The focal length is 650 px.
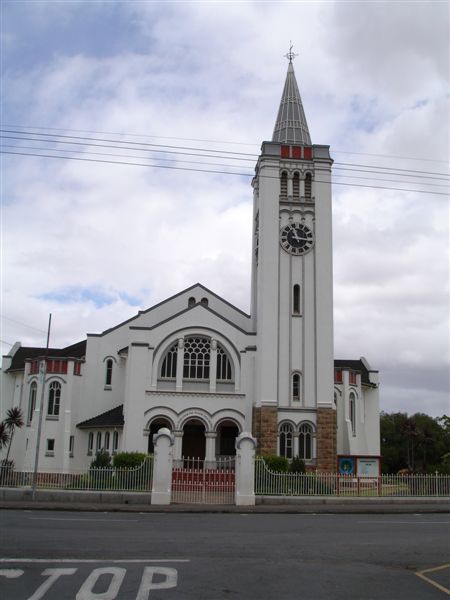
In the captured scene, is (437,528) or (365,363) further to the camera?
(365,363)

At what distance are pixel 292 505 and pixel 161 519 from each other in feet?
21.9

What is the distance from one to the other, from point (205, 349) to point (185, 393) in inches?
121

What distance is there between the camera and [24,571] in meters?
10.7

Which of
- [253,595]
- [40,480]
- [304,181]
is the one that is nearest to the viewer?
[253,595]

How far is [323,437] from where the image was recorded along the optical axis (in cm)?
3759

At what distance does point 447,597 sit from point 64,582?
223 inches

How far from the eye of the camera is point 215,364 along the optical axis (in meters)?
39.4

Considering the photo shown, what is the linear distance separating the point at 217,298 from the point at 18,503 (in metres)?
24.2

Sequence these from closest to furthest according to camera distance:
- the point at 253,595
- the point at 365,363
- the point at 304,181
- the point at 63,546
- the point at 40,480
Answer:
the point at 253,595 → the point at 63,546 → the point at 40,480 → the point at 304,181 → the point at 365,363

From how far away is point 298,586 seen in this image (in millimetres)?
9867

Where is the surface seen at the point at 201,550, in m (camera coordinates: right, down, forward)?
(-0.46, 4.93, 12.89)

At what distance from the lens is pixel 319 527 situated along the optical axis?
17641 millimetres

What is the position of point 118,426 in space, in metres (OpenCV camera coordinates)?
(-6.37, 7.57, 39.19)

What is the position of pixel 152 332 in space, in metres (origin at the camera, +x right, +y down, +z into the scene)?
(-4.37, 1.96, 39.47)

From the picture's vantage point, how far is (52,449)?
136 ft

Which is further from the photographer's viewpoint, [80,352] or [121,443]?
[80,352]

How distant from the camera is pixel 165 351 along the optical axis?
129 ft

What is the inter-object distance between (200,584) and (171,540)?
460 centimetres

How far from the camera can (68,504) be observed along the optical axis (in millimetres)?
23422

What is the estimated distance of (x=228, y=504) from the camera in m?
25.2

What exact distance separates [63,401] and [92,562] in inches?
1260

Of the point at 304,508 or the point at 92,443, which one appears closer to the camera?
the point at 304,508
